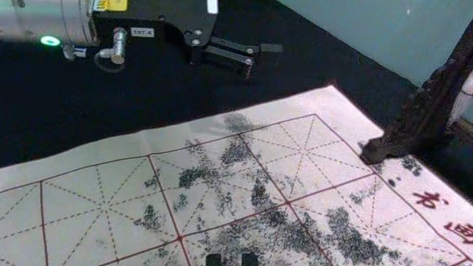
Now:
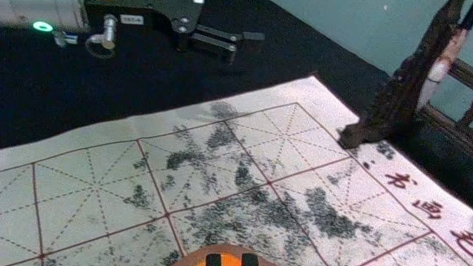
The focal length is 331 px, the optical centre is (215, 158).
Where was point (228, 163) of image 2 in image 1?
[243, 181]
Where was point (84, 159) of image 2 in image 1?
[94, 177]
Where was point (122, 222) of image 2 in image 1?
[132, 246]
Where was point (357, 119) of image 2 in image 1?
[380, 132]
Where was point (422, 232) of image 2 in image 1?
[456, 259]
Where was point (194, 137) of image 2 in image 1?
[208, 152]
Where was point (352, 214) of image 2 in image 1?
[377, 238]
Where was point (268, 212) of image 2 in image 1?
[287, 235]
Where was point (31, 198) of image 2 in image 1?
[38, 219]
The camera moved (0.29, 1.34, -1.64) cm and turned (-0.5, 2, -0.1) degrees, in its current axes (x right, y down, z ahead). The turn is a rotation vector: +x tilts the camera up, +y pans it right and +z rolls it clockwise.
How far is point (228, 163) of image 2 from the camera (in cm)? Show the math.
Match in image 1: (243, 181)
Lens distortion: small
With the camera's turn undone = (243, 181) rotated by (0.5, -2, 0.1) degrees = (231, 178)
Shift in y = 178 − 163 = 15 px
Pixels from centre = 178 − 158 = 20 px
Depth = (focal length × move down − pixels from centre × move ahead) / shift = (331 × 1.34 − 20 × (-1.64)) / 15 = (443.54 − (-32.8)) / 15 = 476.34 / 15 = 31.8 cm
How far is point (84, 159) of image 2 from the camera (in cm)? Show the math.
Match in image 1: (94, 177)
Lens distortion: small
With the camera's turn undone = (94, 177) rotated by (0.5, -2, 0.1) degrees = (81, 174)
Shift in y = 174 − 159 = 15 px
Pixels from centre = 174 − 158 = 16 px
Depth = (focal length × move down − pixels from centre × move ahead) / shift = (331 × 1.34 − 16 × (-1.64)) / 15 = (443.54 − (-26.24)) / 15 = 469.78 / 15 = 31.3 cm
